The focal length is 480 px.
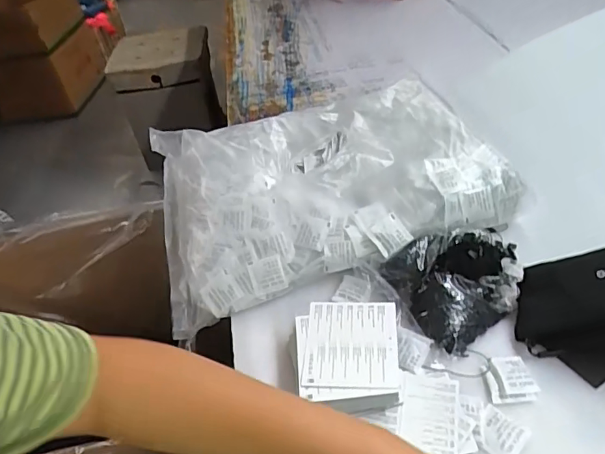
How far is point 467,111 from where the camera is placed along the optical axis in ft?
3.37

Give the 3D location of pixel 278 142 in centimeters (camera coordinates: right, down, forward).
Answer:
(-3.6, -12.9, 72.3)

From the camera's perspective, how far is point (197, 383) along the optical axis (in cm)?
31.8

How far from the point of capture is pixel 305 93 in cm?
103.5

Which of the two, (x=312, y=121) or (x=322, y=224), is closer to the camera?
(x=322, y=224)

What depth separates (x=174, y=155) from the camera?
74.9 cm

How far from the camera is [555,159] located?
1013 millimetres

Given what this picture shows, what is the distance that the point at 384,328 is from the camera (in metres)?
0.49

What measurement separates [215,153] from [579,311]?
50.0 cm

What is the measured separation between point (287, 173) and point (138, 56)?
6.185ft

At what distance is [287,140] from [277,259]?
25.5cm

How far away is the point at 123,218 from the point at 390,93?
57.8 centimetres

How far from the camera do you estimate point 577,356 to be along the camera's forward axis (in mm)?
470

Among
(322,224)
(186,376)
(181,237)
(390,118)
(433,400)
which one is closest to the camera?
(186,376)

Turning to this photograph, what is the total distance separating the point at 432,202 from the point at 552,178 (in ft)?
1.92

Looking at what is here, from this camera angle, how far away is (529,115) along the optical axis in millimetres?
980

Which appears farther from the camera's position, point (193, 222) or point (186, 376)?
point (193, 222)

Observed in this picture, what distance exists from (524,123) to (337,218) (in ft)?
2.05

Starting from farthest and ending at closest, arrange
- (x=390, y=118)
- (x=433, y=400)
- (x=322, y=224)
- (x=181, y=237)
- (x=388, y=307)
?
1. (x=390, y=118)
2. (x=181, y=237)
3. (x=322, y=224)
4. (x=388, y=307)
5. (x=433, y=400)

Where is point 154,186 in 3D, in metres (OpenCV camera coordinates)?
(-0.696, -0.191, 2.239)

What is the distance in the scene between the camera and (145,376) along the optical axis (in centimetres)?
32.5

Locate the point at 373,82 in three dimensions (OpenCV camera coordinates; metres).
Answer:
(0.155, -0.318, 1.046)
